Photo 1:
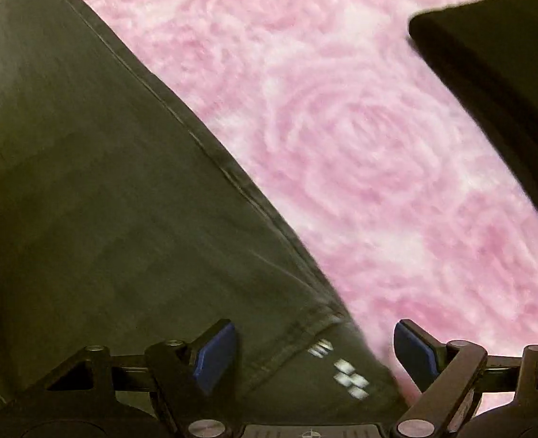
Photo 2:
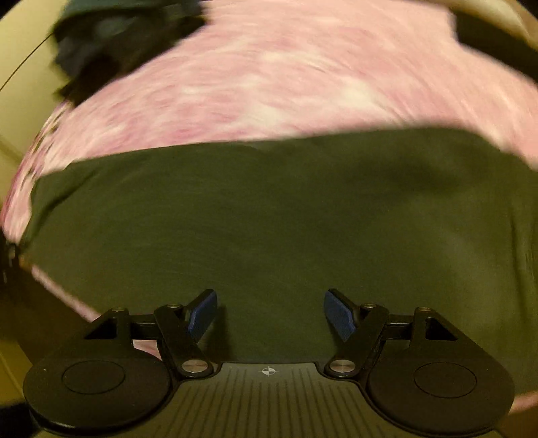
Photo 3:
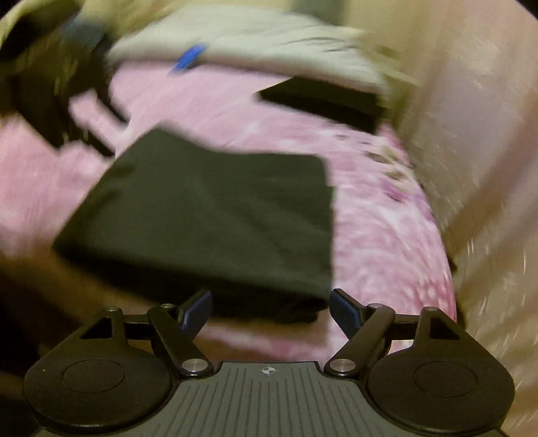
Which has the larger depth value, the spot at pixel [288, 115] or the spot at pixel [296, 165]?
The spot at pixel [288, 115].
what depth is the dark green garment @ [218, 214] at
24.0 cm.
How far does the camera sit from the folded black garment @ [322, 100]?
59.1 cm.
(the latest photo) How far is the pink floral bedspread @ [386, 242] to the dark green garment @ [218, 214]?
22.5 cm.
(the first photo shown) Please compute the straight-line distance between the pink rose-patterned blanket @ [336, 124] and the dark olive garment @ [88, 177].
16.8 cm.
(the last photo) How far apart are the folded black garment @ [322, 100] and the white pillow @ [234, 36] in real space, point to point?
69.4 cm.
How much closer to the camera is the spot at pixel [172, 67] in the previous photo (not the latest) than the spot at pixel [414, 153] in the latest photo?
102.9 cm.
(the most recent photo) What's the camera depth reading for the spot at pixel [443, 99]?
105.8 cm.
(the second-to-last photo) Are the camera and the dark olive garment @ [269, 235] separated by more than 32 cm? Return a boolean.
False
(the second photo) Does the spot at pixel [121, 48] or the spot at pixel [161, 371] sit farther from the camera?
The spot at pixel [121, 48].
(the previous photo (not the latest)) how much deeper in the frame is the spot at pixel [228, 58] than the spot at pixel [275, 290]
18.0 cm.
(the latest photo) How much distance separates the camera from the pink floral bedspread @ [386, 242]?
32.0 cm.
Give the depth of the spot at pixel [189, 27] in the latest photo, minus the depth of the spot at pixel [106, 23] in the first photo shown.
66.3 cm.
